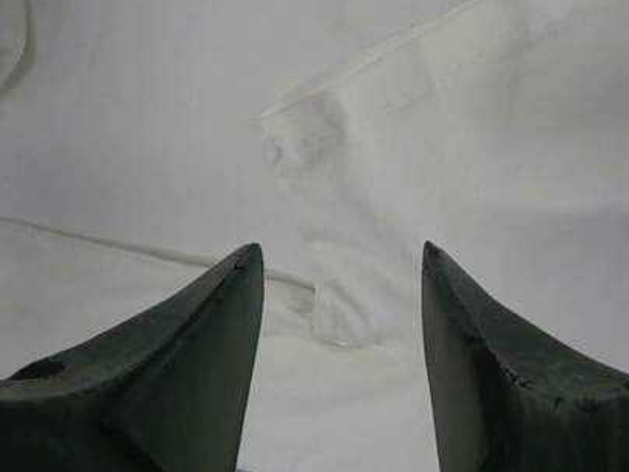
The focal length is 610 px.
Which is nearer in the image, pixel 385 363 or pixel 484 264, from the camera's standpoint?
pixel 484 264

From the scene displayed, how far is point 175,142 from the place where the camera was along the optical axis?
0.291 meters

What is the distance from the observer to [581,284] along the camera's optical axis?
20.9 cm

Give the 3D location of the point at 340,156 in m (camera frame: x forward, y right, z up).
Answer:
(0.246, 0.011, 0.032)

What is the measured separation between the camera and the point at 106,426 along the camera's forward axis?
0.212 feet

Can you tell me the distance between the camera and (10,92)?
346 millimetres

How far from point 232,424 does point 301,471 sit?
19.6cm

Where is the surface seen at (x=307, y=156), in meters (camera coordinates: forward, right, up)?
(0.254, -0.003, 0.033)

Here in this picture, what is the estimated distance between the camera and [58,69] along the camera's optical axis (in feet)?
1.051

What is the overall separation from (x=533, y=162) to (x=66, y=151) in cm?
24.4

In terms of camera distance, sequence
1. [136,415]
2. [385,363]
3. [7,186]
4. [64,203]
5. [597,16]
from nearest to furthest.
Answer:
[136,415], [597,16], [385,363], [64,203], [7,186]

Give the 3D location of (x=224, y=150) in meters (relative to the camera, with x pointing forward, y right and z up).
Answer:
(0.276, -0.040, 0.039)

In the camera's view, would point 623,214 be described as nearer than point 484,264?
Yes

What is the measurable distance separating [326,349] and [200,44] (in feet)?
0.478

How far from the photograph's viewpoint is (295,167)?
0.258 metres

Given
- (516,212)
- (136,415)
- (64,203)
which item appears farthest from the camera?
(64,203)

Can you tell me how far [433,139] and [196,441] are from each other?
155 mm

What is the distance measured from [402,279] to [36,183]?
0.224 meters

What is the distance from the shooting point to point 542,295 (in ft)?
0.713

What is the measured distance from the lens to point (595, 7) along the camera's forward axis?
182mm

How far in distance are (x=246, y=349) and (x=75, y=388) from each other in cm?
6.5

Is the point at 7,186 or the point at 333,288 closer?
the point at 333,288

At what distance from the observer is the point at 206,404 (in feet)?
0.335
